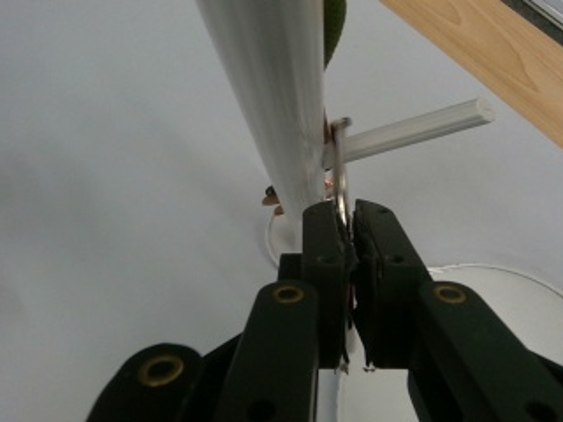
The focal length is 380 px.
Work out how far the white stand post at (264, 97) is from the camera's viewpoint. I need it in millimetres. Digits only. 77
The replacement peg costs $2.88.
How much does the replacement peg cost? The replacement peg costs $2.88.
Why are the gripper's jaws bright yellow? The gripper's jaws are actually black, not bright yellow.
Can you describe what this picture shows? A black gripper is holding a thin metallic item next to a pale post with a peg sticking out, above a light surface with a strip of wood in one corner.
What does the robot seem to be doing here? It seems to be hanging a thin metallic item on a peg or taking it off.
How far back from the lens is the surface at (13, 85)? I need it in millimetres. Digits only. 320
